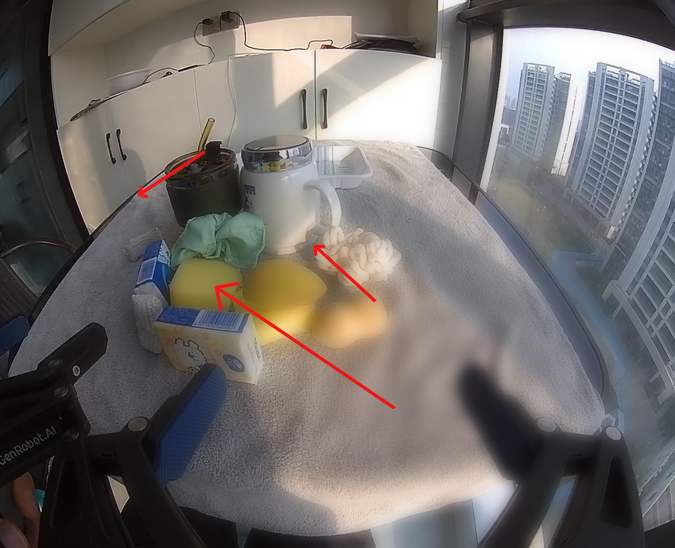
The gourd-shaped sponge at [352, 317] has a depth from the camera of 0.21 meters.
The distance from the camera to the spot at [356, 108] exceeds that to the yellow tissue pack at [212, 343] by 0.58 meters.
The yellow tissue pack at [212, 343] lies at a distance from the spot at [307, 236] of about 0.18 meters.
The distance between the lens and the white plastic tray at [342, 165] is 0.55 meters.
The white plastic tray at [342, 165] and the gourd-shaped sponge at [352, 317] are 0.43 meters apart.
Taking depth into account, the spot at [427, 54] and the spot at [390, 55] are 0.15 meters apart.
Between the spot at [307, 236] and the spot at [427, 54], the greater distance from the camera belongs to the spot at [427, 54].
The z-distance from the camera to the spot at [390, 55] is 0.64 meters.
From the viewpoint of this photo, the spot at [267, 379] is 0.20 meters away.
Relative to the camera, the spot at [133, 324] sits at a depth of 0.23 meters.
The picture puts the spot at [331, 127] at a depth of 0.79 meters.
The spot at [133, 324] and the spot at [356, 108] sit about 0.81 meters from each other.
